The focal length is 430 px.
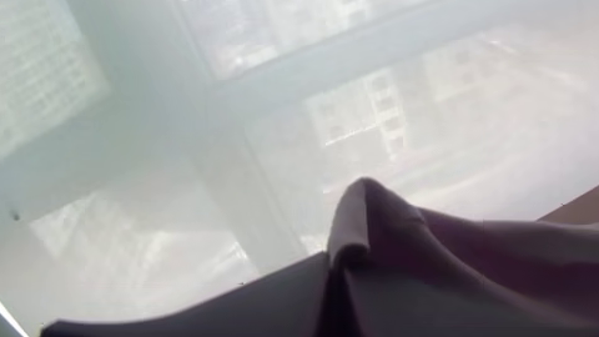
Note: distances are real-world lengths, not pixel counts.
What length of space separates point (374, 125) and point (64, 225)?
1.678ft

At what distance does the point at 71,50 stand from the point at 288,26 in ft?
0.96

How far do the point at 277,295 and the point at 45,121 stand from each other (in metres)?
0.60

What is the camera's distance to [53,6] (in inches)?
18.43

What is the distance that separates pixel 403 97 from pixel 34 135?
54.1 cm

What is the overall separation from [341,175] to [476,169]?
0.23 m

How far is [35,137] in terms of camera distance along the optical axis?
1.794 ft

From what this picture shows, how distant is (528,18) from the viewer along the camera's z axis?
545 mm

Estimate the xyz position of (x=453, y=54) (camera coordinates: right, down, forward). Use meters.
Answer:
(0.216, -0.161, 0.564)

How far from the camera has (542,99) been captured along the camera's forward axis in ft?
2.00

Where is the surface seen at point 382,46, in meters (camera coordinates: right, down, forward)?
(0.109, -0.162, 0.550)

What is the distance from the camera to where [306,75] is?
0.56 m

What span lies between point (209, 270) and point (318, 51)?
392mm

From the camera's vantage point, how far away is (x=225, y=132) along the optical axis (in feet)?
1.91

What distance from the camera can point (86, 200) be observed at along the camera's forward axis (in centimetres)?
60.2

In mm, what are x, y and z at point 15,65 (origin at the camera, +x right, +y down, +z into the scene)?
(-399, -137, 494)

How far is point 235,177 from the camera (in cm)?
61.7

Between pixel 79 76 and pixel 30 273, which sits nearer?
pixel 79 76

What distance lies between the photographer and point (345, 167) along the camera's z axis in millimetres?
633

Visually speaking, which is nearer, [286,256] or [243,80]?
[243,80]

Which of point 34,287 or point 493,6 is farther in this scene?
point 34,287
